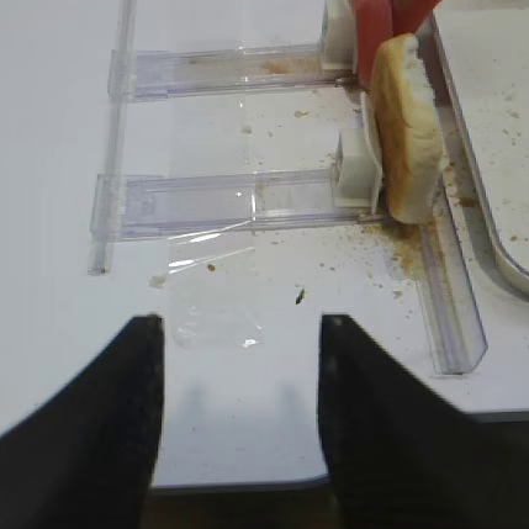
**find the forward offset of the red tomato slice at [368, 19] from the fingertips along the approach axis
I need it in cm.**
23.0 centimeters

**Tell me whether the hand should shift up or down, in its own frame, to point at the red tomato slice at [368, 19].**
up

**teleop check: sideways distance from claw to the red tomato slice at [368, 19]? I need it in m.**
0.070 meters right

